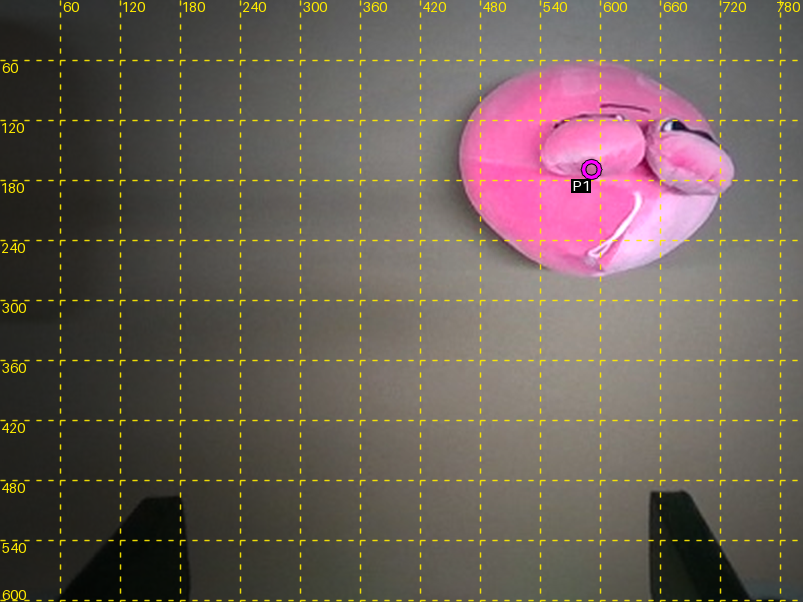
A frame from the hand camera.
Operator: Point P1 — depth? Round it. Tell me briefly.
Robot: I'd estimate 18 inches.
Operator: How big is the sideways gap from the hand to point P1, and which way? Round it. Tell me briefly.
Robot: About 3 inches to the right, I think.
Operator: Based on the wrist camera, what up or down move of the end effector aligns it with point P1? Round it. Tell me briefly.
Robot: A correction of 2 inches up.
